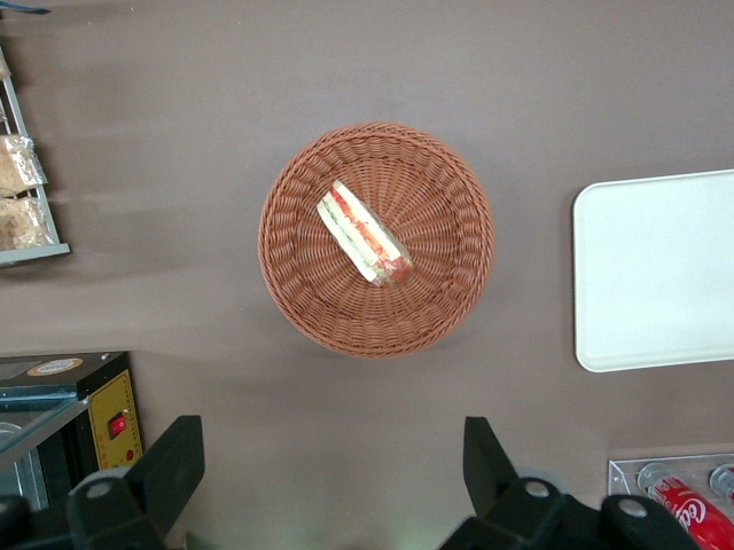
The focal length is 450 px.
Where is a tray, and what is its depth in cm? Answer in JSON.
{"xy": [654, 240], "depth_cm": 60.1}
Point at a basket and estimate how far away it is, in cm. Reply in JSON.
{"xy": [416, 183], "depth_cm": 57.7}
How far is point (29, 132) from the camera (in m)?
0.583
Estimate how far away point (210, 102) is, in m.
0.575
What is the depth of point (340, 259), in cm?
59.9
